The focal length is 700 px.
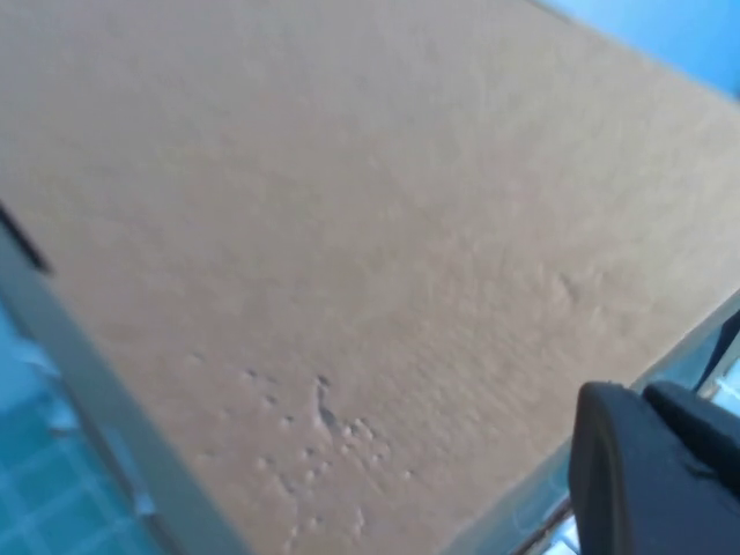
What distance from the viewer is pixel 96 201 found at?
0.852ft

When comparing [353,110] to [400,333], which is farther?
[353,110]

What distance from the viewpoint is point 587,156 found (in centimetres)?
28.5

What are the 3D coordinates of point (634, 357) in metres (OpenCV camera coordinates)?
(0.086, 0.022, 0.223)

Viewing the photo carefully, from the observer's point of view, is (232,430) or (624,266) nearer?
(232,430)

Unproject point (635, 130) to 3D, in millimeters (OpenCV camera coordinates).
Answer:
(115, -66, 298)

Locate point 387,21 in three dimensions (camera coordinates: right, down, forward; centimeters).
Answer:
(1.2, -13.0, 34.5)

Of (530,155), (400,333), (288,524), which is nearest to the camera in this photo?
(288,524)

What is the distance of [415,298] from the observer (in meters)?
0.24

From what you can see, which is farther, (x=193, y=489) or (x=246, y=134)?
(x=246, y=134)

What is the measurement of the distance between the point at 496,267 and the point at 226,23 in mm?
189

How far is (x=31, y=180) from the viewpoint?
0.27 m

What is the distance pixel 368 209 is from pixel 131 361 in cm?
10.0

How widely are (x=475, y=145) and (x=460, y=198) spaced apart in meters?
0.03

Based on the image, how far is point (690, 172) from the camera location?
0.916ft

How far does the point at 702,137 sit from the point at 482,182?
0.329 feet

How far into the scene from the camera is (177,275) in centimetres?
23.9

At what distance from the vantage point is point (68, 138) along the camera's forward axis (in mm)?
281

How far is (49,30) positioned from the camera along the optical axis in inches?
13.00

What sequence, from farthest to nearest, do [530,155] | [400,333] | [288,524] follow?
[530,155] → [400,333] → [288,524]

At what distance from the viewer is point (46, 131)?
11.19 inches

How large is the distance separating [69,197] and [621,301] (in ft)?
0.66

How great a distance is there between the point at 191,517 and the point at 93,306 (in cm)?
7.6
